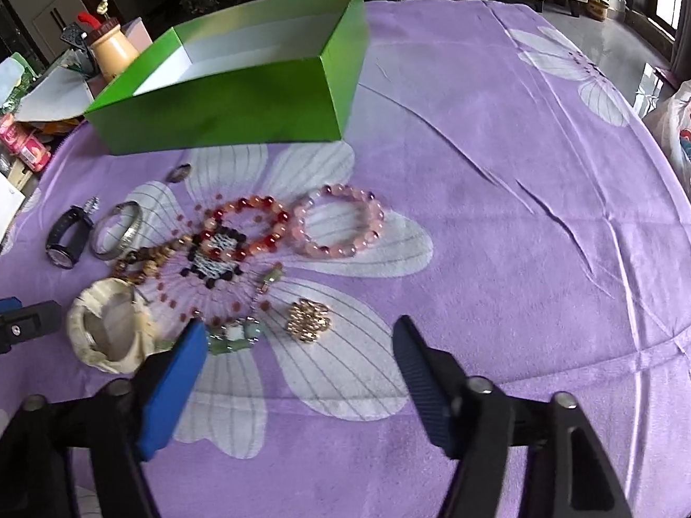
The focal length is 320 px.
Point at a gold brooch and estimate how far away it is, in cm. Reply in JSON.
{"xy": [309, 313], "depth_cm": 16.0}
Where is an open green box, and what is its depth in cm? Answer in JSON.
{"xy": [221, 107], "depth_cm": 23.8}
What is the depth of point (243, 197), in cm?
23.7
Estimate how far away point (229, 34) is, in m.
0.37
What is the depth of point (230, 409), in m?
0.15
